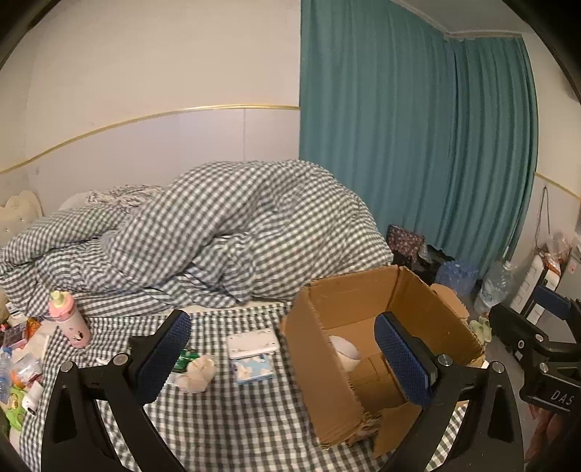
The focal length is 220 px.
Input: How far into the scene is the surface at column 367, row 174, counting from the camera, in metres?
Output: 1.566 metres
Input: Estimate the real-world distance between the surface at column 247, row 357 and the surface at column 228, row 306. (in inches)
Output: 6.8 inches
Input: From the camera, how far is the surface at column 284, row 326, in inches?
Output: 16.8 inches
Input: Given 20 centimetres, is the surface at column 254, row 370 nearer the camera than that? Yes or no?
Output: no
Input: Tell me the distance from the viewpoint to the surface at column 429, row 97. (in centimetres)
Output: 128.0 centimetres
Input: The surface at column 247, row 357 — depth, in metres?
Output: 0.414 metres
